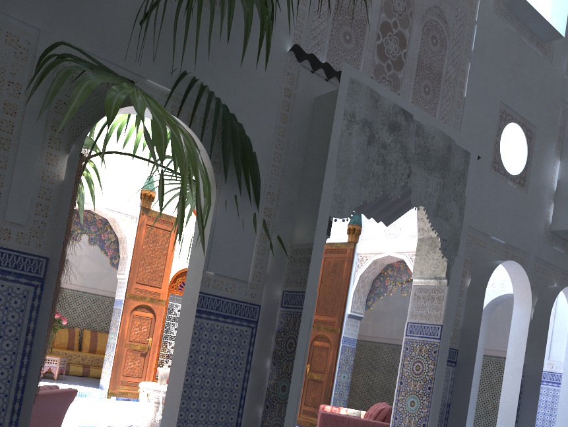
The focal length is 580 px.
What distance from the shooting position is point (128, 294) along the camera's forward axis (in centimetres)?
735

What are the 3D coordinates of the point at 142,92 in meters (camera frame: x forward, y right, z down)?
(2.45, -0.57, -0.48)

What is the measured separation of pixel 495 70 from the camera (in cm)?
455

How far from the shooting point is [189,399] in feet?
8.91

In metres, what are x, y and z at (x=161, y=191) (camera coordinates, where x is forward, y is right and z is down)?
(2.09, -0.44, -0.08)

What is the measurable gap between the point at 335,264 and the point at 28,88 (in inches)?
224

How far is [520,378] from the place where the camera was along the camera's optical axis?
436 centimetres

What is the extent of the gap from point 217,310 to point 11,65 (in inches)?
54.0

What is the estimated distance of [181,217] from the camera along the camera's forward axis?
7.13ft

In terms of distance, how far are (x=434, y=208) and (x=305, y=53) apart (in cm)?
116

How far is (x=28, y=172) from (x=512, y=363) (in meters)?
3.75

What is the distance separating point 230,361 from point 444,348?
144 cm

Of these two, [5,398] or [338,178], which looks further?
[338,178]

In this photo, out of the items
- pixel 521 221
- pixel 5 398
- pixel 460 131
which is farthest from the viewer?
pixel 521 221

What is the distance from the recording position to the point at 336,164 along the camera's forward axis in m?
3.07

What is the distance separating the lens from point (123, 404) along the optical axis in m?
6.84

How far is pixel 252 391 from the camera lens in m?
2.97

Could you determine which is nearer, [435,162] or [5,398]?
[5,398]

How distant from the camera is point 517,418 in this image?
457 cm

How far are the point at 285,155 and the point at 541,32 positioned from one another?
2.83 metres

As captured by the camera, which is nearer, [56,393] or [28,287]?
[28,287]

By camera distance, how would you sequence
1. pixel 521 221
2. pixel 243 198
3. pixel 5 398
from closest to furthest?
pixel 5 398 → pixel 243 198 → pixel 521 221

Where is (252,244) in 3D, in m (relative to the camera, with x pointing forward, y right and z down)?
(3.04, -0.16, 0.16)
